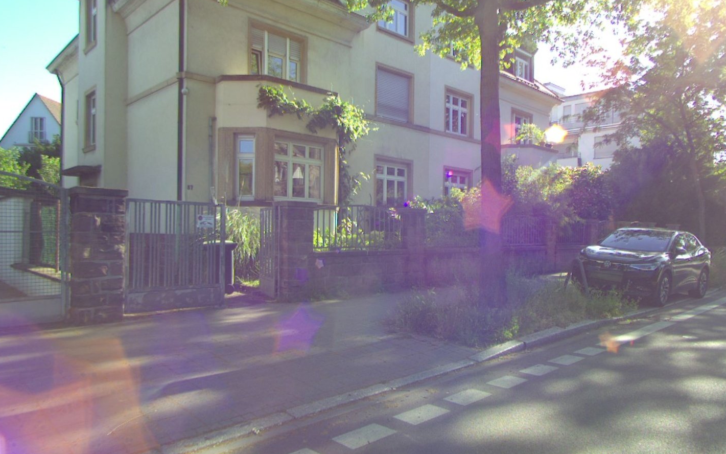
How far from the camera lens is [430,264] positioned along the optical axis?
12028 millimetres

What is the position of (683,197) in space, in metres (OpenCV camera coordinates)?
(16.91, -1.53, 27.04)

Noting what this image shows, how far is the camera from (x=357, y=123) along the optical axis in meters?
15.7

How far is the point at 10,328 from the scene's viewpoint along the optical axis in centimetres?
640

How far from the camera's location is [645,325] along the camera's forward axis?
8365 millimetres

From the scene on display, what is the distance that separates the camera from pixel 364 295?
996 cm

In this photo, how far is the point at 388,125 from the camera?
18.3 meters

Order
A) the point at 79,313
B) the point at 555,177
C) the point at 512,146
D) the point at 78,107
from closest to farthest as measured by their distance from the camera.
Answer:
the point at 79,313 < the point at 78,107 < the point at 512,146 < the point at 555,177

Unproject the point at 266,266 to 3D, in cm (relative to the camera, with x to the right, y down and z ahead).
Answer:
(-190, 75, 995)

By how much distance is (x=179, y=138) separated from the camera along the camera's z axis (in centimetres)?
1306

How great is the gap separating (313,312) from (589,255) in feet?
22.3

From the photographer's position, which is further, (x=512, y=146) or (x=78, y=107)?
(x=512, y=146)

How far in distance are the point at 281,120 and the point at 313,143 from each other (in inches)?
52.1

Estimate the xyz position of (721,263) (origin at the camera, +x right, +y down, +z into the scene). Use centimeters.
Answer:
(1069, 104, 1532)

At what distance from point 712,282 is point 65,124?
24.6 metres

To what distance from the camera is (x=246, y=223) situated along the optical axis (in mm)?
12184

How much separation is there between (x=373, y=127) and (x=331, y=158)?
140 inches

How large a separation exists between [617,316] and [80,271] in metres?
8.62

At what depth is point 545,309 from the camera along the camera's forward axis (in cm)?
835

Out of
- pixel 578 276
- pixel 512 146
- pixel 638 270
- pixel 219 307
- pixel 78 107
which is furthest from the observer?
pixel 512 146

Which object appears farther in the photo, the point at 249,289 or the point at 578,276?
the point at 578,276

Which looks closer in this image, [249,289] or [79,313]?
[79,313]

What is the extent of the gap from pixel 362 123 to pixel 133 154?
7.29 meters
